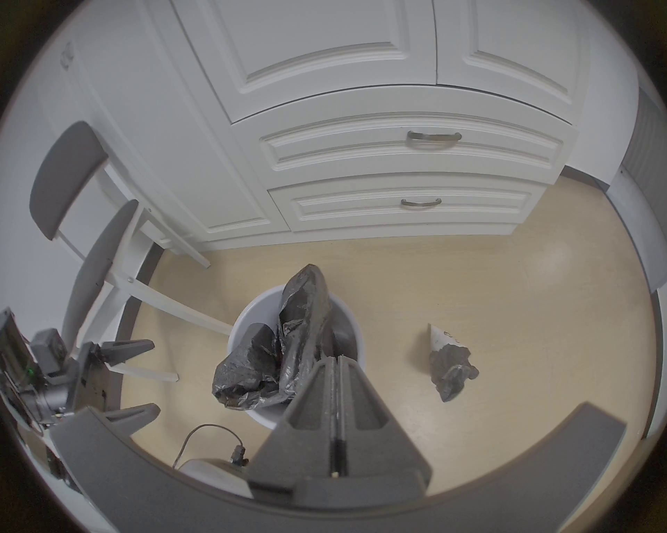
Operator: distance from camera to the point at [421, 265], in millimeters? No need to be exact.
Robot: I'd estimate 524 millimetres.
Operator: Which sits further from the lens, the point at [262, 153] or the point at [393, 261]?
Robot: That would be the point at [393, 261].
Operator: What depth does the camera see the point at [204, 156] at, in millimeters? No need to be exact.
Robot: Roughly 342 millimetres from the viewpoint.
